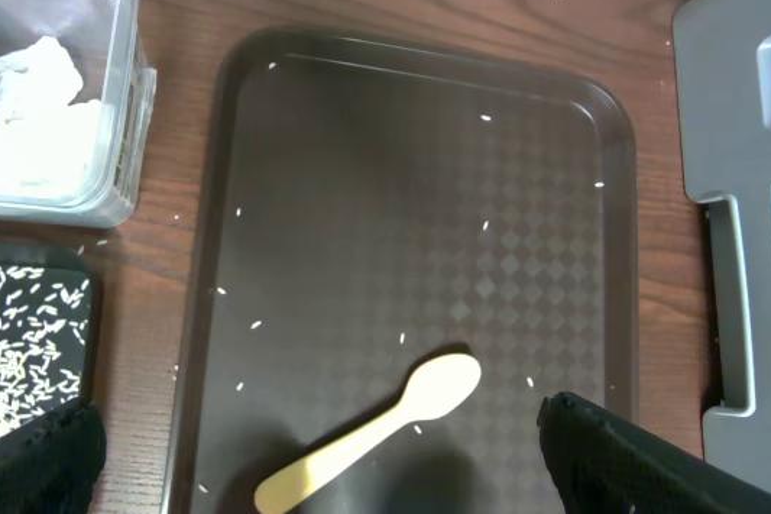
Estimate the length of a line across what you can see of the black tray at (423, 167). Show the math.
Actual span: about 30.4 cm
Edge pixels: (194, 267), (634, 314)
Apparent span = sqrt((634 - 194)^2 + (314 - 267)^2) = 443 px
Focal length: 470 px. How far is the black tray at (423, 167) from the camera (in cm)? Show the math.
Depth = focal length * actual span / apparent span = 470 * 30.4 / 443 = 32.3 cm
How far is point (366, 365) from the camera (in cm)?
30.3
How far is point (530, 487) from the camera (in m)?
0.31
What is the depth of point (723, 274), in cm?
33.6
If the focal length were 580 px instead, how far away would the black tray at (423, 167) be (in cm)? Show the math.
Depth = focal length * actual span / apparent span = 580 * 30.4 / 443 = 39.8 cm
